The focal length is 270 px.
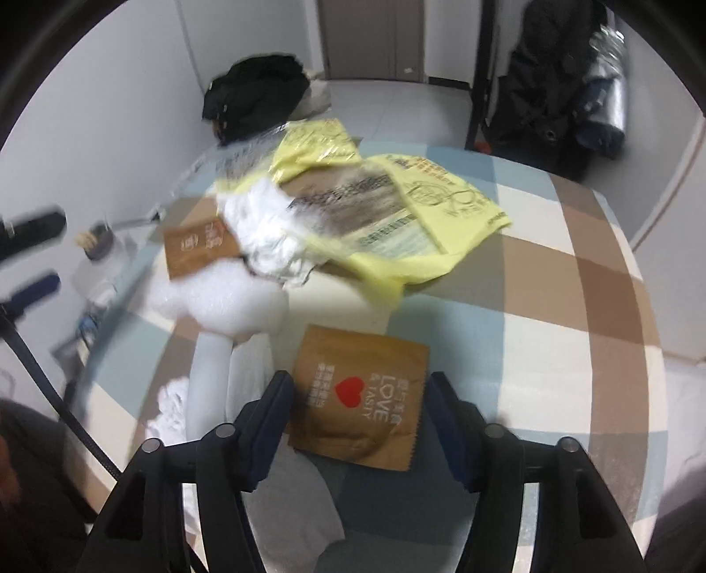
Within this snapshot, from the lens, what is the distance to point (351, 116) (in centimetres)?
120.3

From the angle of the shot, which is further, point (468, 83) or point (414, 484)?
point (468, 83)

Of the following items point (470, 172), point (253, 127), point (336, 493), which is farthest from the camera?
point (253, 127)

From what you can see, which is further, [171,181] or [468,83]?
[468,83]

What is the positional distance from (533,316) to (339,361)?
11.0 cm

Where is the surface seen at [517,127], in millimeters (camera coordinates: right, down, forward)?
(240, -272, 298)

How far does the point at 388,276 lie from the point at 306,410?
6.4 cm

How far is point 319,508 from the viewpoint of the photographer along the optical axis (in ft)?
0.305

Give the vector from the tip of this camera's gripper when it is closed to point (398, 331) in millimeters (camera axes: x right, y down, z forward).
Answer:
(18, -23, 5)

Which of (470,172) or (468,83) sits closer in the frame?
(470,172)

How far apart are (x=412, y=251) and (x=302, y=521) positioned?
134mm

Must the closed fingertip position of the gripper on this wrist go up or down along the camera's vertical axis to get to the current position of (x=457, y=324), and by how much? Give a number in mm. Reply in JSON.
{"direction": "up", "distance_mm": 27}

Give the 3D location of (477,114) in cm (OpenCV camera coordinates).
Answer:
(39.4, -64.6, 68.8)

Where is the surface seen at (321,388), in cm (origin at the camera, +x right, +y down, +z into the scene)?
(-1.6, 3.5, 11.0)

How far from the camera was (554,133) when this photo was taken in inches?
9.92

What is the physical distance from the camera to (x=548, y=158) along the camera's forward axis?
291 mm

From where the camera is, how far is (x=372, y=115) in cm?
120.3

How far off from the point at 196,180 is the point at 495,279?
0.286 meters

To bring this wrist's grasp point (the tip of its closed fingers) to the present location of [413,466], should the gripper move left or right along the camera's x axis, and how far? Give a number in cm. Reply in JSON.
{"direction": "right", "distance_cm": 2.2}

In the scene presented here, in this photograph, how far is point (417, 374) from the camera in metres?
0.114

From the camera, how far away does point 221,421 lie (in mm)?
101

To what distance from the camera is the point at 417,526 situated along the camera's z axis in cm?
8.7

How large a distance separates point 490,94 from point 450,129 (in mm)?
365

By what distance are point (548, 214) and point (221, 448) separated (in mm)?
246

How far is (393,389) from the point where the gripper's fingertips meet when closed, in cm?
2.3

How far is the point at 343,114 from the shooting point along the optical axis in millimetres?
1230

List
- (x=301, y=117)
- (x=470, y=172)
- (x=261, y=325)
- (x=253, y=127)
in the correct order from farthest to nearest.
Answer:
(x=301, y=117), (x=253, y=127), (x=470, y=172), (x=261, y=325)
